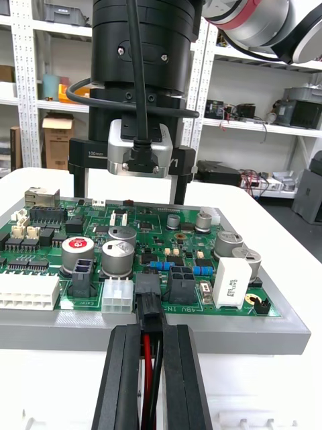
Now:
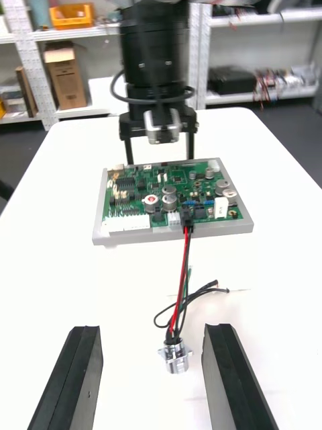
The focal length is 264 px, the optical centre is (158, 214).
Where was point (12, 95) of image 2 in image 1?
[1, 151]
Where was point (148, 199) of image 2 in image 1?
[71, 242]
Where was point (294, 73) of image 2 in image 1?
[275, 177]
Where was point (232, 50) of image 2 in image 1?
[220, 149]
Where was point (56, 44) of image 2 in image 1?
[57, 114]
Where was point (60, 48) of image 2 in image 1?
[60, 118]
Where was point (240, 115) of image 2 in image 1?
[230, 192]
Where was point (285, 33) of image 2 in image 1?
[267, 143]
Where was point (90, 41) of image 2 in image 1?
hidden
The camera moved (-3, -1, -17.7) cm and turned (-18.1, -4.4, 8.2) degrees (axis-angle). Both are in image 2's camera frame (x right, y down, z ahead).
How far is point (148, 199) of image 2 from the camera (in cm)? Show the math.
Same point in image 1: (71, 242)
Lens distortion: small
Corrected for the turn = (71, 242) rotated by (18.1, 4.4, -8.2) degrees = (91, 169)
Shift in x = 91 - 148 = -57 px
Pixels from centre = 91 - 158 = -67 px
Depth = (focal length × move right - pixels from centre × move ahead) / shift = (264 × (-3) - (-67) × (-17.7)) / (-57) = (-792 - 1185.9) / (-57) = -1977.9 / (-57) = 34.7 cm
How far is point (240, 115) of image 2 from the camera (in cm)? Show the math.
Same point in image 1: (230, 192)
Lens distortion: small
Corrected for the turn = (230, 192) rotated by (18.1, 4.4, -8.2) degrees = (249, 88)
Shift in y = 88 - 115 = -27 px
Pixels from centre = 88 - 214 = -126 px
Depth = (focal length × move down - pixels from centre × move ahead) / shift = (264 × (-1) - (-126) × (-17.7)) / (-27) = (-264 - 2230.2) / (-27) = -2494.2 / (-27) = 92.4 cm
